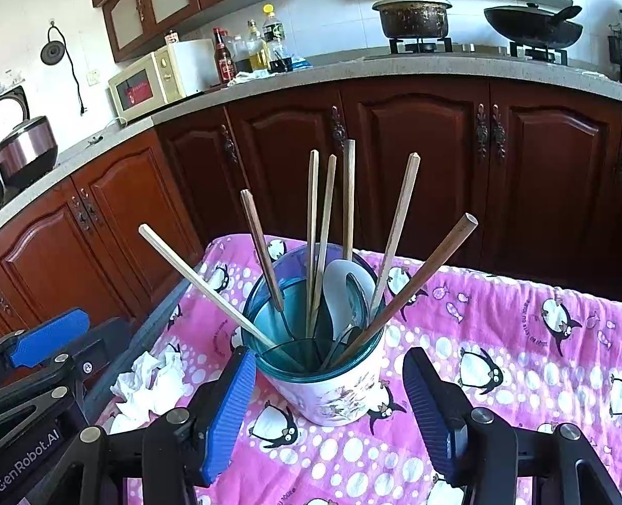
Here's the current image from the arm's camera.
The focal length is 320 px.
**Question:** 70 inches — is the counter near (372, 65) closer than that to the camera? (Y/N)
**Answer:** Y

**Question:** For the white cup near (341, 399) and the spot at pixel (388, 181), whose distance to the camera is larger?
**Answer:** It would be the spot at pixel (388, 181).

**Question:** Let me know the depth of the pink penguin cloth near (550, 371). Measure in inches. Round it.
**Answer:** Somewhere near 10 inches.

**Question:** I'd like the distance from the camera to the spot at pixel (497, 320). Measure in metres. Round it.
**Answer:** 0.30 metres from the camera.

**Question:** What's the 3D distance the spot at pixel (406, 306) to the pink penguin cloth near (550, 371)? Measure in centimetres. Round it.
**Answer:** Estimated: 19 centimetres.

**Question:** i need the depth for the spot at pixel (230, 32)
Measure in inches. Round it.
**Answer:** Roughly 45 inches.

